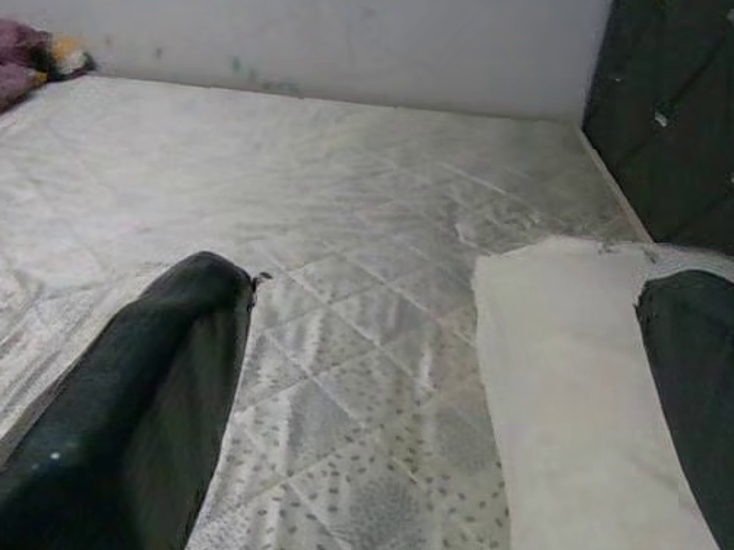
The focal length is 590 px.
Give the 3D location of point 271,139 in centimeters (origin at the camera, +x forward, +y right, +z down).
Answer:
(119.7, -19.1, -27.1)

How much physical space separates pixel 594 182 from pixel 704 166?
310 millimetres

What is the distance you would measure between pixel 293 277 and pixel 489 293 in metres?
0.274

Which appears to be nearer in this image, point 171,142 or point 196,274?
point 196,274

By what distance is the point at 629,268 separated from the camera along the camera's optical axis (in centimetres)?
61.8

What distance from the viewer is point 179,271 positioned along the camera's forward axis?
0.288ft

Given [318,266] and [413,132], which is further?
[413,132]

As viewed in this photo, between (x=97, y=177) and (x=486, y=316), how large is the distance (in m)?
0.712

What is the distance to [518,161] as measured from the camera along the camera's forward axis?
118.4 centimetres

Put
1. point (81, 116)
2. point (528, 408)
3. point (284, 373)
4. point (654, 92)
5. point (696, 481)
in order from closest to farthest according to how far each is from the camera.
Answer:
1. point (696, 481)
2. point (528, 408)
3. point (284, 373)
4. point (654, 92)
5. point (81, 116)

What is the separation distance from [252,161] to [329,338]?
20.07 inches

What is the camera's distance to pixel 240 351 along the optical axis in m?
0.099

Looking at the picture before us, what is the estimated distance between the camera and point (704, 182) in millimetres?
813

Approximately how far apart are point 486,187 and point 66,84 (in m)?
0.988

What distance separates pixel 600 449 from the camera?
0.412 metres

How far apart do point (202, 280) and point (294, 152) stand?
1096 mm

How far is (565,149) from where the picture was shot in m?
1.242

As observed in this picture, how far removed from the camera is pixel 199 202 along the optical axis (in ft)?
3.179

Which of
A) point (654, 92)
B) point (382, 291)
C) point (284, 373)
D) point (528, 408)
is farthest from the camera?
point (654, 92)

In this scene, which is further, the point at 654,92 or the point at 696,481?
the point at 654,92

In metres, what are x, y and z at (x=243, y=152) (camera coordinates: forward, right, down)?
(1.135, -0.233, -0.231)

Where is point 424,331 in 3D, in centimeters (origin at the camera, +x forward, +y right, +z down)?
(74.1, 7.3, 7.0)

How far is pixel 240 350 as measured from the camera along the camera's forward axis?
0.323ft
